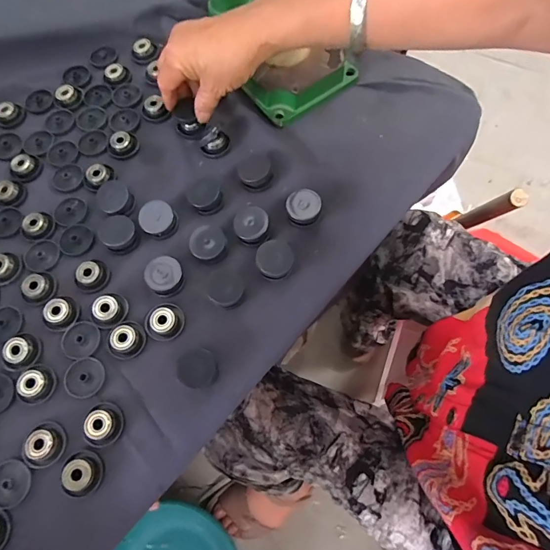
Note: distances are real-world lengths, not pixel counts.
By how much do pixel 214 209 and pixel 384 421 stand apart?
0.302m

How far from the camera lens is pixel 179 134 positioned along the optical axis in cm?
43.7

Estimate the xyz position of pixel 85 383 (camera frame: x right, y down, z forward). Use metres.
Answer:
(-0.161, 0.093, 0.333)

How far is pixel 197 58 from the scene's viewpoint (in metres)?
0.350

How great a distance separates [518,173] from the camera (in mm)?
1026

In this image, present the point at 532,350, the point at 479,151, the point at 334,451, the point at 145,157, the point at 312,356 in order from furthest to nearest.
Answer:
the point at 479,151 → the point at 312,356 → the point at 145,157 → the point at 334,451 → the point at 532,350

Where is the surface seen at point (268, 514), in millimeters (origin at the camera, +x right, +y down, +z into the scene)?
(-12, 406, 664)

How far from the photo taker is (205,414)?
32.4 cm

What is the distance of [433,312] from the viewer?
19.68 inches

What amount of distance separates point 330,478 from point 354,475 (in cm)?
2.3

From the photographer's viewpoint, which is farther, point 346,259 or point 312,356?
point 312,356

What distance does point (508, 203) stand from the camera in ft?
2.091

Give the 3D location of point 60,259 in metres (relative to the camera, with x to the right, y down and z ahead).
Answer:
(-0.208, -0.015, 0.381)

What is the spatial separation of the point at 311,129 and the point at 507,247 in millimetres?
616

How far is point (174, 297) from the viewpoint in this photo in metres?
0.362

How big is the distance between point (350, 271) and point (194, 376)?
17.3 cm

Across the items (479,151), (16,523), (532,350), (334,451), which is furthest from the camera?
(479,151)

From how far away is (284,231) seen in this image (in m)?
0.384

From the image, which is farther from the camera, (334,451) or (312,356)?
(312,356)

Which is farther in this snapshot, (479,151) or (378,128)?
(479,151)

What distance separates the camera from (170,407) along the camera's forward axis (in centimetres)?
32.6

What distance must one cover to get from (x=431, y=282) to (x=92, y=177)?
39.1 cm

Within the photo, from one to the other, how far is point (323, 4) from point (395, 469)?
16.45 inches
